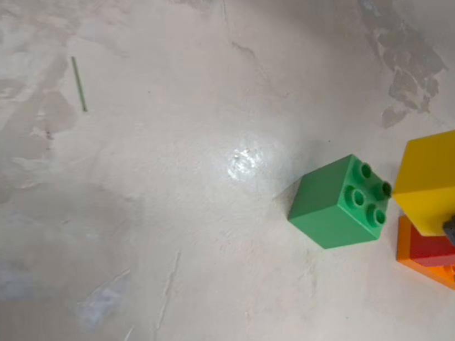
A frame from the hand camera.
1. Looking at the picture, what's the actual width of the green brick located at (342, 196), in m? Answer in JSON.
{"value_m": 0.048}
